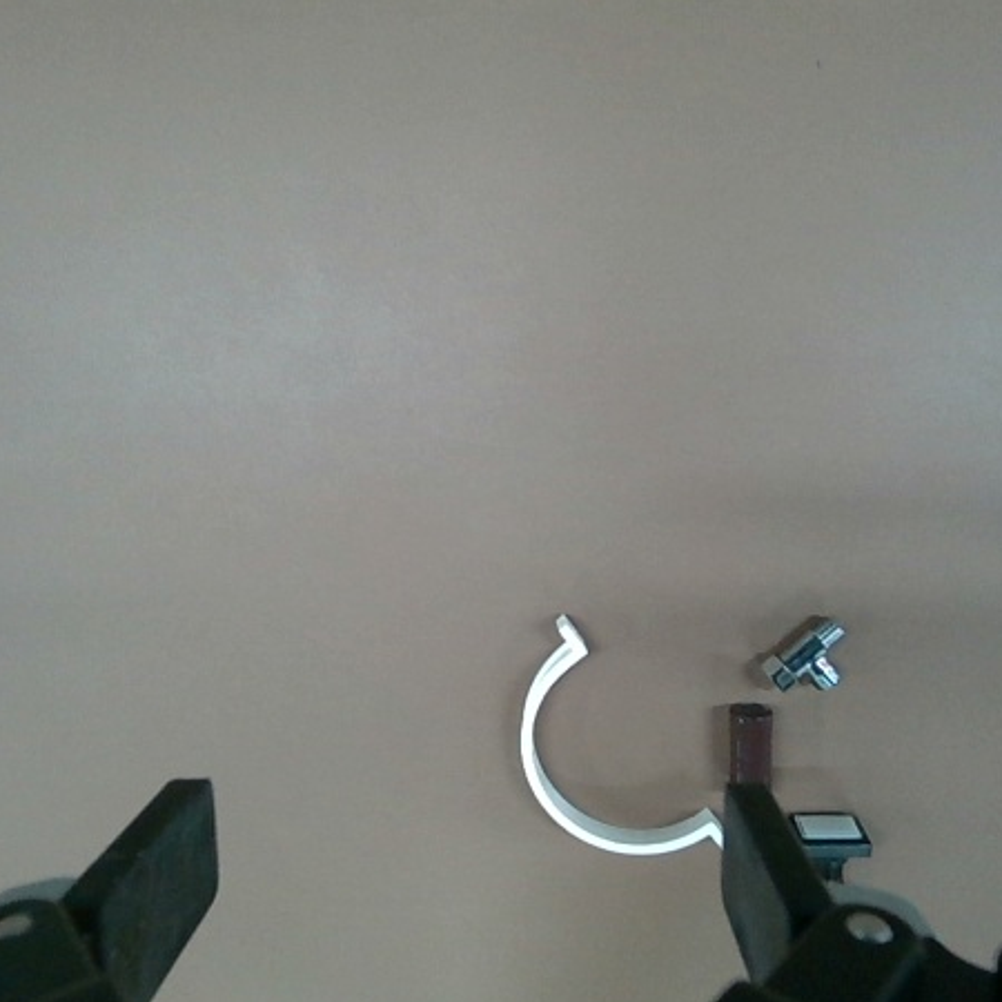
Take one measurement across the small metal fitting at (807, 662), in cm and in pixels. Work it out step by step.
Physical span ≈ 5.7 cm
Opposite edges: (777, 686), (844, 634)
Apparent span = √((844 - 777)² + (686 - 634)²) = 85 px
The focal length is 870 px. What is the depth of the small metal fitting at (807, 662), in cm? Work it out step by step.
Distance from the camera = focal length × physical span / apparent span = 870 × 5.7 / 85 = 58.3 cm
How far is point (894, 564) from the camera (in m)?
0.594
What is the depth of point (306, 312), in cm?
59.4
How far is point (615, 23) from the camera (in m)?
0.564
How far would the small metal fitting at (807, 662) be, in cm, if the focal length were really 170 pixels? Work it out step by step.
Distance from the camera = focal length × physical span / apparent span = 170 × 5.7 / 85 = 11.4 cm
